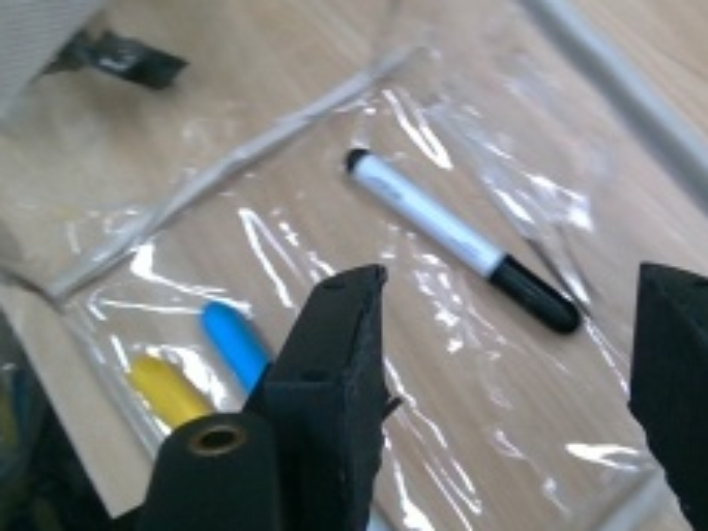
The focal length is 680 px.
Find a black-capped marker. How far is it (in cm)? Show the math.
Pixel: (461, 237)
Edge pixels: (350, 156), (578, 328)
Apparent size = sqrt((578 - 350)**2 + (328 - 156)**2) = 286 px
Physical size ~ 13.2 cm
Distance from the camera = focal length * physical size / apparent size = 680 * 13.2 / 286 = 31.4 cm
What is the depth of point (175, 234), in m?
0.318
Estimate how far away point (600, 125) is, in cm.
34.4
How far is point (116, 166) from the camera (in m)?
0.328
